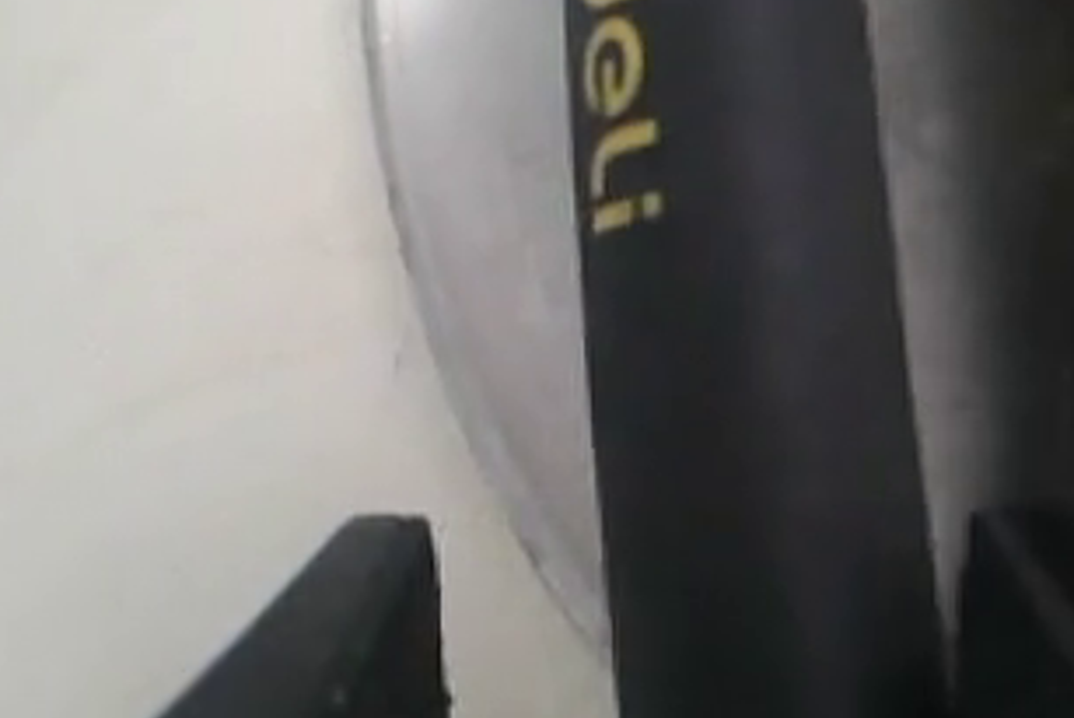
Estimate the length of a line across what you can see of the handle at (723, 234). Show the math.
True span: about 2.2 cm
Edge pixels: (582, 252), (888, 215)
Span in pixels = sqrt((888 - 582)^2 + (252 - 215)^2) = 308 px
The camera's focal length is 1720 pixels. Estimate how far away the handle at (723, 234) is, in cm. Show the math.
Depth = focal length * true span / span in pixels = 1720 * 2.2 / 308 = 12.3 cm
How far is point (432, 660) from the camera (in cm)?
11.2
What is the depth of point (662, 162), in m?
0.120
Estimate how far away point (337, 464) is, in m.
0.248
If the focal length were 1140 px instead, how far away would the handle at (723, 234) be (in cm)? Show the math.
Depth = focal length * true span / span in pixels = 1140 * 2.2 / 308 = 8.1 cm
